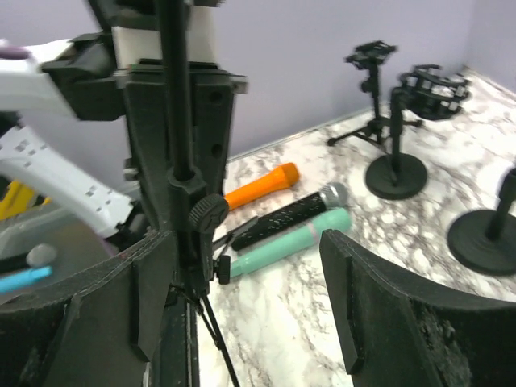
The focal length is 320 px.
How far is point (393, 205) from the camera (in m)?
0.555
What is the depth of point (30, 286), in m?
0.677
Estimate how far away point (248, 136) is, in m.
0.798
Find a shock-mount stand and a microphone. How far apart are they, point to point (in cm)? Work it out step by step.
Shock-mount stand: at (369, 56), depth ≈ 53.5 cm
Microphone: at (332, 197), depth ≈ 55.2 cm
Difference in the image plane ≈ 24.8 cm
Depth difference = 55.2 − 53.5 = 1.7 cm
Straight-line distance = √(difference in the image plane² + depth difference²) = √(24.8² + 1.7²) = 24.9 cm
